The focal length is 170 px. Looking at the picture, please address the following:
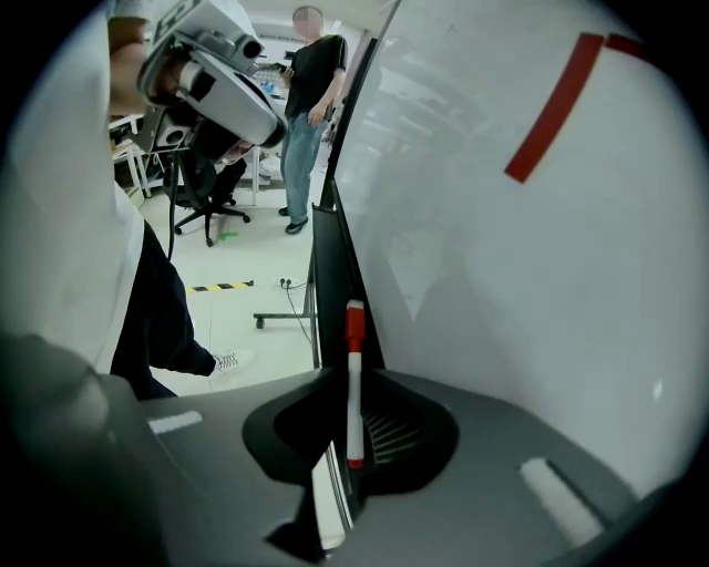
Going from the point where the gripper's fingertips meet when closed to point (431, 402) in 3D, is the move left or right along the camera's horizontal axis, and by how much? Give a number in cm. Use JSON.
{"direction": "right", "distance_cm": 3.8}

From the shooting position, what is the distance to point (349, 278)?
0.183m

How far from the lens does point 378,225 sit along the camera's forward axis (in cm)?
14.1

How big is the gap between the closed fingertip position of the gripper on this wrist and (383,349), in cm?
3.4

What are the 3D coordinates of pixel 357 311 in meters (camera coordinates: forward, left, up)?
(0.125, -0.001, -0.022)

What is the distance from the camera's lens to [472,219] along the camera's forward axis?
0.061 meters

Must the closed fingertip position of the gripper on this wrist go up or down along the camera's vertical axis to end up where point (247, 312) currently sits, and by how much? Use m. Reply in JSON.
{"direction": "down", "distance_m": 0.109}

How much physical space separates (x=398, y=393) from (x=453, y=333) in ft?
0.132

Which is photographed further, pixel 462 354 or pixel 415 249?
pixel 415 249

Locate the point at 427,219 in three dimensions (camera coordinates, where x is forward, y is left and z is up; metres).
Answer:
(0.087, -0.040, 0.036)

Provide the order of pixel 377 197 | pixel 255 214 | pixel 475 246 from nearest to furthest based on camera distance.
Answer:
pixel 475 246 → pixel 377 197 → pixel 255 214

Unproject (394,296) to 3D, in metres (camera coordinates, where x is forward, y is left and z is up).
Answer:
(0.115, -0.028, -0.009)

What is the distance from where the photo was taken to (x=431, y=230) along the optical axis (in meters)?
0.084

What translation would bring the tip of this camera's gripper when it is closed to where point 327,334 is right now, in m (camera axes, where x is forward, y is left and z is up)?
(0.029, 0.017, 0.009)

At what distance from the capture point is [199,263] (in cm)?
90.4

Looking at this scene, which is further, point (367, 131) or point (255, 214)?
point (255, 214)

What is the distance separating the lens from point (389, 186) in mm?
125

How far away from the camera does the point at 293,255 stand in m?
1.133

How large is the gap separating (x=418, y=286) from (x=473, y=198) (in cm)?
5.4

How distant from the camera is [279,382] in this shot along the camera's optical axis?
0.075 meters

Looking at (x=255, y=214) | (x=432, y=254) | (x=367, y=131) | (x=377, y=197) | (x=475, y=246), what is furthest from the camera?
(x=255, y=214)

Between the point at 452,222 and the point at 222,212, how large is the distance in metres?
1.609

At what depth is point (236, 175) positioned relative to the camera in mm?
947

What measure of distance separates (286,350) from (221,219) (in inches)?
48.85

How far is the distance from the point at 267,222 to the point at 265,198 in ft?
1.300

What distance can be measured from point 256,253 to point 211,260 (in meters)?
0.330

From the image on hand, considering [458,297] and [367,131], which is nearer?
[458,297]
